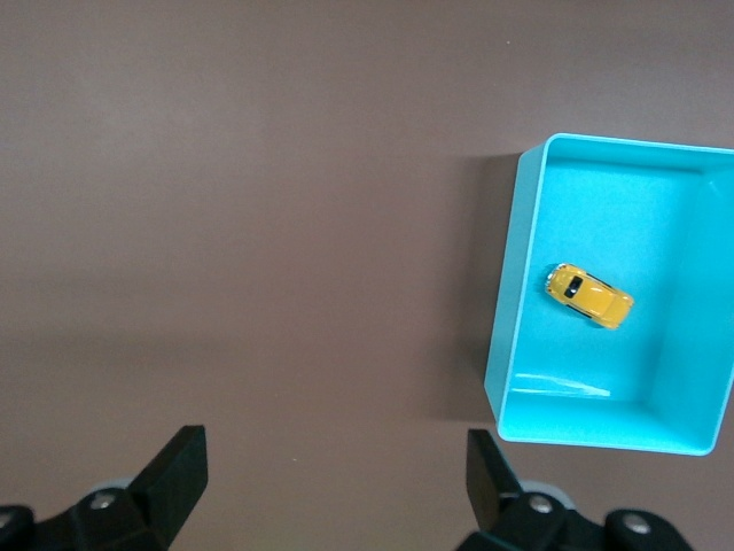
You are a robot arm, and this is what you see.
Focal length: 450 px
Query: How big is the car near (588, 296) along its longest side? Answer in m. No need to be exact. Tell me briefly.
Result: Measured end to end, the car near (588, 296) is approximately 0.10 m.
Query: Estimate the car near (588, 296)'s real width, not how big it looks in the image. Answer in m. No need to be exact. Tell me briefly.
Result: The true width of the car near (588, 296) is 0.04 m.
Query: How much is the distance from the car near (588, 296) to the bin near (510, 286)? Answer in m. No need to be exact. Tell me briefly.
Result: The car near (588, 296) and the bin near (510, 286) are 0.10 m apart.
